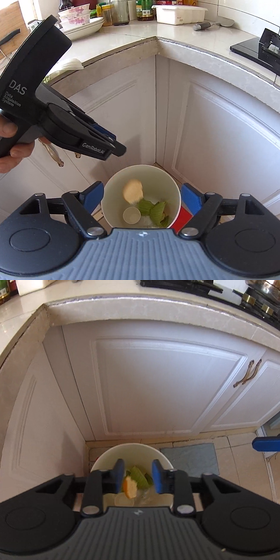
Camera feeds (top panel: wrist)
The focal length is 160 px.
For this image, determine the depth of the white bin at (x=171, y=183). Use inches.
19.4 inches
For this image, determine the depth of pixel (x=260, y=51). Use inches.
11.2 inches
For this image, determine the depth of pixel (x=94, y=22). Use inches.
15.0 inches
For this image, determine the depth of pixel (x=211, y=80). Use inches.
14.2 inches
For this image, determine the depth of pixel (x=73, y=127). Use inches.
4.9 inches
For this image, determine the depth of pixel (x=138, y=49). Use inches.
13.2 inches
